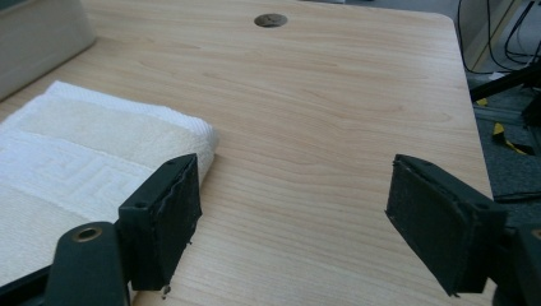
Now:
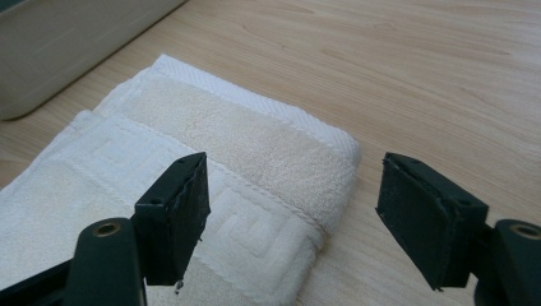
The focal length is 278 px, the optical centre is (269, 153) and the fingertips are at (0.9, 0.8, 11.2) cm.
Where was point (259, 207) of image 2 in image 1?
[129, 174]
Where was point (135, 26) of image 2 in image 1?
[39, 67]
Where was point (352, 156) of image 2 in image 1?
[206, 134]
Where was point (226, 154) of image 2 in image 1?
[106, 144]
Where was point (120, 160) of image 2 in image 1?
[16, 162]
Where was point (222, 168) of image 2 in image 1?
[103, 154]
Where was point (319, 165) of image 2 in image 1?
[177, 140]
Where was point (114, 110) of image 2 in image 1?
[9, 127]
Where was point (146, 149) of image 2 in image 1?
[38, 150]
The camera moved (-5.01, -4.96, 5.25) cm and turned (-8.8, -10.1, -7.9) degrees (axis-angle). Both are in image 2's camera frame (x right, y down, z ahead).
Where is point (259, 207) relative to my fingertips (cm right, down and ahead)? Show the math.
In image 1: (129, 174)
Lens distortion: small
Without the rotation = (129, 174) rotated by (8.8, 10.1, 7.9) degrees = (187, 116)
Disparity in y = 116 - 207 = -91 px
Pixels from centre = 116 - 153 = -37 px
Depth = (focal length * move down - pixels from centre * move ahead) / disparity = (278 * (-4.96) - (-37) * 5.25) / (-91) = (-1378.88 - (-194.25)) / (-91) = -1184.63 / (-91) = 13.0 cm
Right of the camera = (x - centre x) * depth / focal length = (259 - 269) * 13.0 / 278 = -0.5 cm
Down from the camera = (y - centre y) * depth / focal length = (207 - 153) * 13.0 / 278 = 2.5 cm
Offset = (right, down, depth) - fingertips = (-0.5, 2.5, 13.0) - (0.9, 0.8, 11.2) = (-1.4, 1.7, 1.8) cm
Between the fingers? no
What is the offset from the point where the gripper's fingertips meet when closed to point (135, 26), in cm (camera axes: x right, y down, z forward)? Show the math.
In image 1: (39, 67)
Lens distortion: small
Without the rotation = (39, 67) rotated by (8.8, 10.1, 7.9) degrees = (115, 4)
Disparity in y = 4 - 26 = -22 px
Pixels from centre = 4 - 153 = -149 px
Depth = (focal length * move down - pixels from centre * move ahead) / disparity = (278 * (-4.96) - (-149) * 5.25) / (-22) = (-1378.88 - (-782.25)) / (-22) = -596.63 / (-22) = 27.1 cm
Right of the camera ~ -13.2 cm
Down from the camera ~ -12.6 cm
Offset = (right, down, depth) - fingertips = (-13.2, -12.6, 27.1) - (0.9, 0.8, 11.2) = (-14.1, -13.4, 15.9) cm
Between the fingers? no
